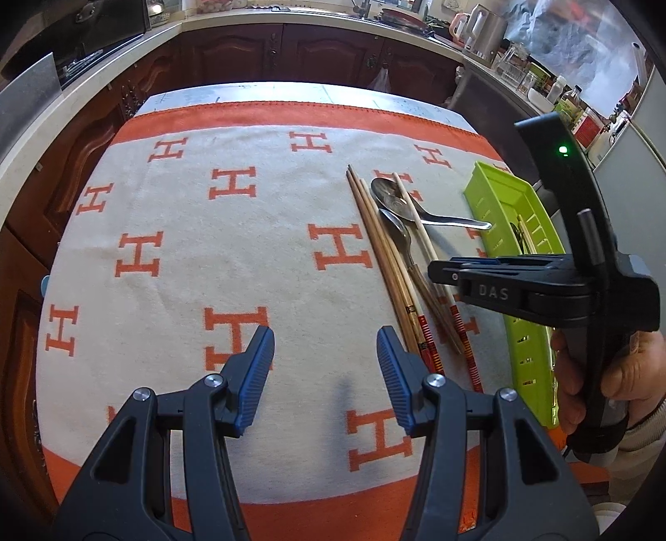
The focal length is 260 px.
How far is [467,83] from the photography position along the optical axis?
733mm

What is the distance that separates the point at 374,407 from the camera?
5.96 inches

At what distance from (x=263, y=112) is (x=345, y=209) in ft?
0.66

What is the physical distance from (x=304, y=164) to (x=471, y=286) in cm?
20.5

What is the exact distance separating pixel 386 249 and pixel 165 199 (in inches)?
8.29

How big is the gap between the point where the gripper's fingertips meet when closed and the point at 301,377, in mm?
51

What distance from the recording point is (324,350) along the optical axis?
167mm

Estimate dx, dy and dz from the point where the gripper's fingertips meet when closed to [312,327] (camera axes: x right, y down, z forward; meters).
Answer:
(-0.009, 0.011, 0.044)

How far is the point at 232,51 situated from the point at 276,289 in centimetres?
88.7

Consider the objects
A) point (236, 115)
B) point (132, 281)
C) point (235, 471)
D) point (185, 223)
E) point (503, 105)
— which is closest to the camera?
point (235, 471)

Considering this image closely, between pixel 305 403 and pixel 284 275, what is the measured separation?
0.09 metres

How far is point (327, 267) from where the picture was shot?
0.656ft

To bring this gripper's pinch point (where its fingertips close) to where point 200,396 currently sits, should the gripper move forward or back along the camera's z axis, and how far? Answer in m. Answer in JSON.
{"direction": "back", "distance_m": 0.064}

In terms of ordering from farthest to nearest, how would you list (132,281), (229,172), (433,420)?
1. (229,172)
2. (132,281)
3. (433,420)

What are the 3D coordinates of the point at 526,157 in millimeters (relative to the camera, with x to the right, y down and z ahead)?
(631, -326, 577)

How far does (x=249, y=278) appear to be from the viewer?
184 mm

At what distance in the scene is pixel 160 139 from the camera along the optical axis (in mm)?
251

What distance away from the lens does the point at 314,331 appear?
0.17m

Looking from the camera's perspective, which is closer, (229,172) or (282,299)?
(282,299)

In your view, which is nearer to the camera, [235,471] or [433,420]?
[433,420]

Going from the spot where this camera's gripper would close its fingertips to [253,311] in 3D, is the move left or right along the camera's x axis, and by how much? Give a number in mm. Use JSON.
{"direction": "left", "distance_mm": 51}

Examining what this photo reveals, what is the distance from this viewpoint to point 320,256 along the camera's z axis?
0.20 meters

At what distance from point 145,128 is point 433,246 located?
1.320 feet

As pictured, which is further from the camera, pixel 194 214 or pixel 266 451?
pixel 194 214

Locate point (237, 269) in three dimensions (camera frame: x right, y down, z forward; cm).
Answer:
(-6.7, 0.7, 18.5)

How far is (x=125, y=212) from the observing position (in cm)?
19.1

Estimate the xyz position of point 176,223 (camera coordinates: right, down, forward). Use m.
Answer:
(-0.131, -0.033, 0.196)
